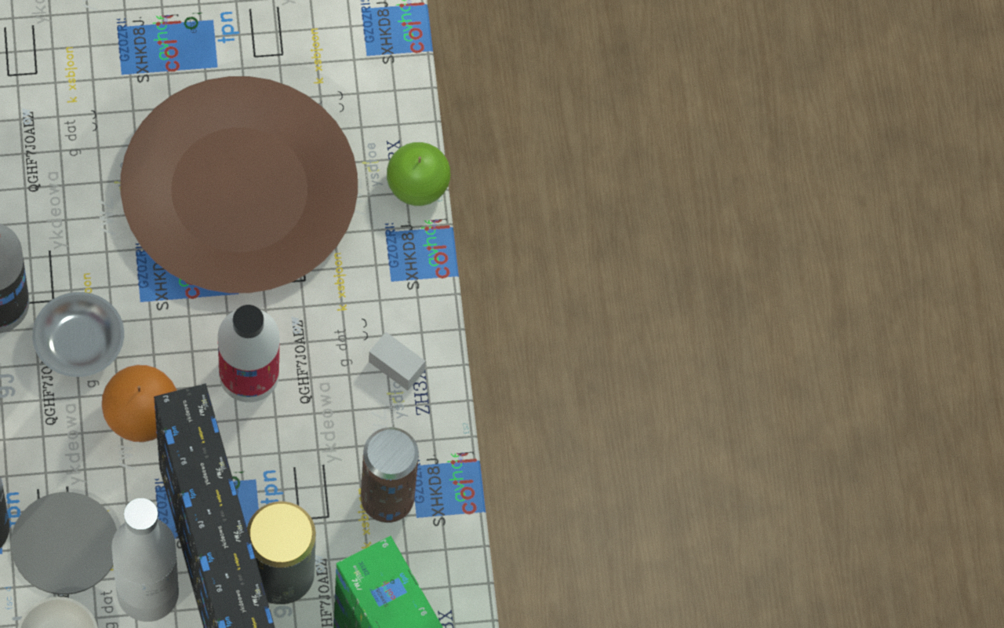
The coaster at (x=63, y=543) appears at a camera distance of 392 centimeters.
Taking depth into account, pixel (x=831, y=611) and pixel (x=847, y=575) are 5 centimeters apart.
In camera coordinates, the can at (x=389, y=474) has a depth of 383 centimeters.
Of the two, pixel (x=764, y=552) and pixel (x=292, y=104), the farther is pixel (x=764, y=552).
